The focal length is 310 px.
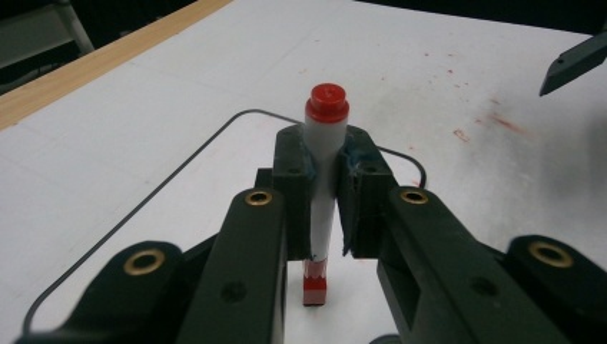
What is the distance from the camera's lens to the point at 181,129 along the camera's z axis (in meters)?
0.260

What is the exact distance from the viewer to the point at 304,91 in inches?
11.73

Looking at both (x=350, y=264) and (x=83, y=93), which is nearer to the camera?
(x=350, y=264)

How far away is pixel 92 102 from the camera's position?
0.287 m

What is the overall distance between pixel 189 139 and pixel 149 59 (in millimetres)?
156

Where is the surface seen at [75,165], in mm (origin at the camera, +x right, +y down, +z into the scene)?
(-172, -5, 231)

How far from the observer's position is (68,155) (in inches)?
9.39

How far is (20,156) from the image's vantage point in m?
0.238

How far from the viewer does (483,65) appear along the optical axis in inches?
12.95

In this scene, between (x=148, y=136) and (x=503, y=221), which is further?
(x=148, y=136)

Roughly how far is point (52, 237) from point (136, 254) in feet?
0.586

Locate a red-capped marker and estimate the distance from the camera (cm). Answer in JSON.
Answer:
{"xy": [324, 178], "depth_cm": 10.1}

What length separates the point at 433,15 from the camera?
421 mm

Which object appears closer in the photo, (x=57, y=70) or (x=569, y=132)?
(x=569, y=132)

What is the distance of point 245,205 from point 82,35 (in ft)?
5.710

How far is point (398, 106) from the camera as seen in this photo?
28.0 cm

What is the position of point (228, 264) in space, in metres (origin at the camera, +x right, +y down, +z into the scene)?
(-0.014, 0.017, 0.056)

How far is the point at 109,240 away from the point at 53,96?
0.235 metres
